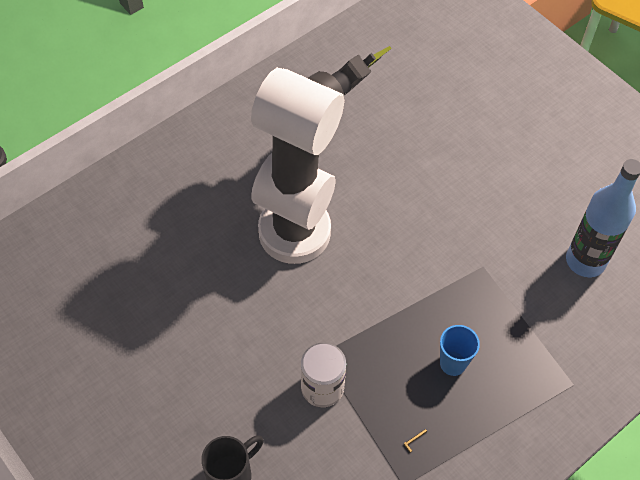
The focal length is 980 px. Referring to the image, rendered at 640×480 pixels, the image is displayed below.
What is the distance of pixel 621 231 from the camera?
1662 millimetres

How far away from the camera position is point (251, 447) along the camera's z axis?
1626mm

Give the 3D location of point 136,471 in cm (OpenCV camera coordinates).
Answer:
(-30.1, 38.0, 160.3)

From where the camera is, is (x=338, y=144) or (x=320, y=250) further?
(x=338, y=144)

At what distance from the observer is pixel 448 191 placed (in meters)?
1.89

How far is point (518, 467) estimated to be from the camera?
1.61m

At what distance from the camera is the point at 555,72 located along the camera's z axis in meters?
2.04

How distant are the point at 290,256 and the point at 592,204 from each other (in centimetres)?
53.8

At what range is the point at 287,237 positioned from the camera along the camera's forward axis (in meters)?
1.78

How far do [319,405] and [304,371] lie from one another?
101 mm

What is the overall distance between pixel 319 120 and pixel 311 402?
486 mm

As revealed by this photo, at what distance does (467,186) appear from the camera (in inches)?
74.64

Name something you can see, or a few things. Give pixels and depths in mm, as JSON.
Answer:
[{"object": "cup", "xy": [458, 348], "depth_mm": 1698}, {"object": "can", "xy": [323, 374], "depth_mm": 1573}]

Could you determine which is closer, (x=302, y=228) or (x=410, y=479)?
(x=410, y=479)

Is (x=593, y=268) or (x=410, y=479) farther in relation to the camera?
(x=593, y=268)

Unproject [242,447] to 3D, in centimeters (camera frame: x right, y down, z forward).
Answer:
(-12.2, 32.7, 153.8)

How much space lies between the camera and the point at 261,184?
1.67m

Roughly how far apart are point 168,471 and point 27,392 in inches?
11.28
